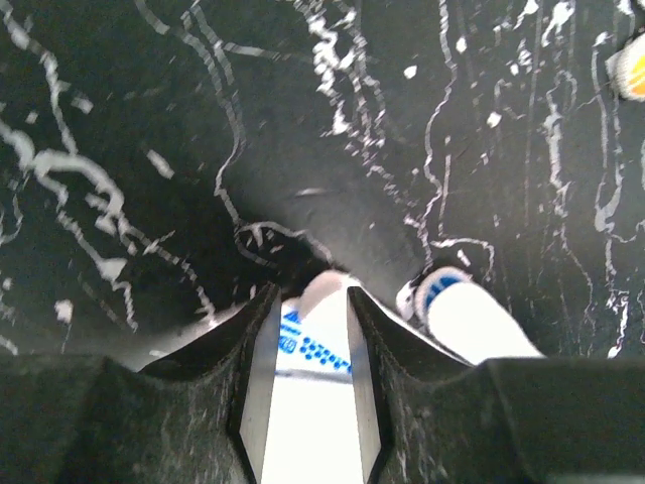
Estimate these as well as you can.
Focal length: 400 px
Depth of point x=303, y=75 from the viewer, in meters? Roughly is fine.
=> It's 0.14 m away.
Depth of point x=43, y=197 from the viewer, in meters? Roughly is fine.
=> It's 0.12 m away.
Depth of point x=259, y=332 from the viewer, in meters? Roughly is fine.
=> It's 0.10 m away.
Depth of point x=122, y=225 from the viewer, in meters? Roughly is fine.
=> It's 0.13 m away.
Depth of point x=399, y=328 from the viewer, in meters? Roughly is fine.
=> It's 0.10 m away.
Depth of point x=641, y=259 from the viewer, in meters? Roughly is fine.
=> It's 0.24 m away.
